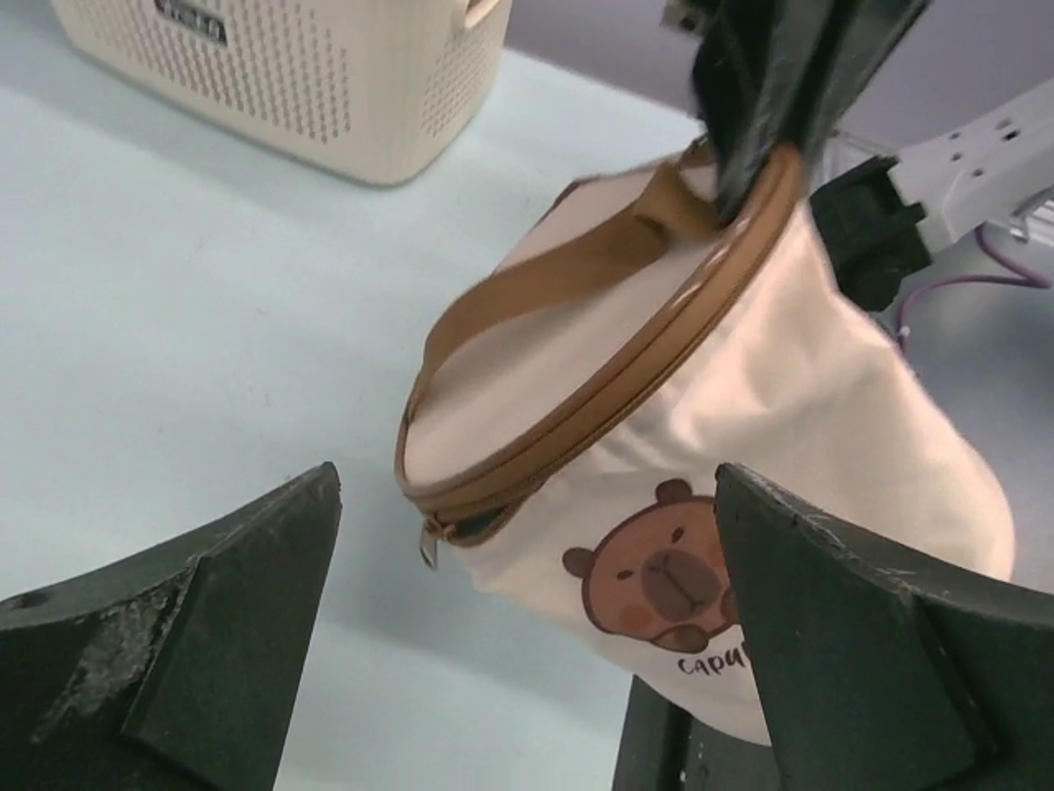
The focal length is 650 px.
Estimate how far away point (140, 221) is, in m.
0.48
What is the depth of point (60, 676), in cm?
6.1
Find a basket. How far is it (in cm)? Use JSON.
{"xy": [359, 89], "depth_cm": 46.3}
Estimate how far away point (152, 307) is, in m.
0.45
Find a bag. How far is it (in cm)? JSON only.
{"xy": [649, 345], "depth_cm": 15.6}
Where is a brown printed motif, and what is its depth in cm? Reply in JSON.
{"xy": [656, 589], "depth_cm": 21.0}
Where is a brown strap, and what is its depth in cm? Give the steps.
Location: (595, 262)
Edge pixels: (424, 357), (697, 194)
Apparent size = sqrt((697 - 424)^2 + (357 - 194)^2) = 318 px
Physical size: about 11.3 cm
Depth = focal length * physical size / apparent size = 650 * 11.3 / 318 = 23.1 cm
